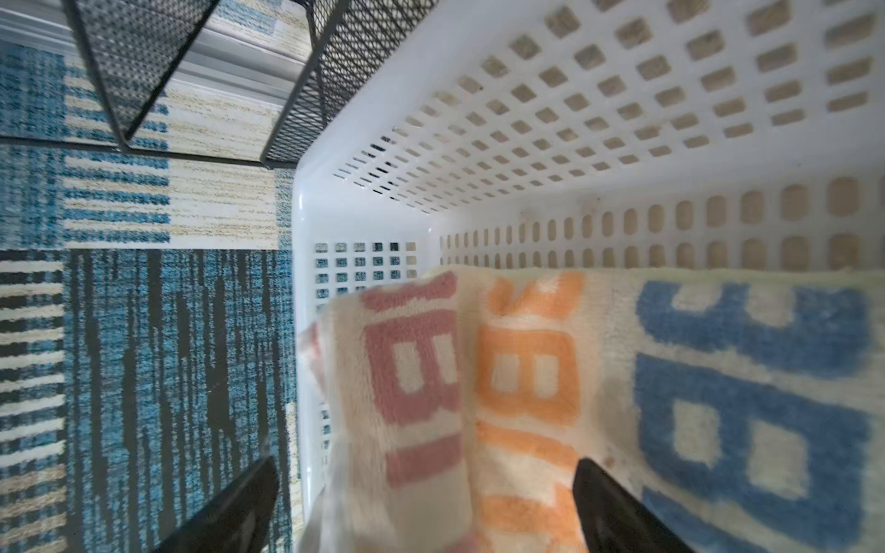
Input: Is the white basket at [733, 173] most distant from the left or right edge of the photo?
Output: left
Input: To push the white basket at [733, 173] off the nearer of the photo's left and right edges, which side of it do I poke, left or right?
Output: left
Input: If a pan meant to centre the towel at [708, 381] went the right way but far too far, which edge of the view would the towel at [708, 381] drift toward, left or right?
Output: left
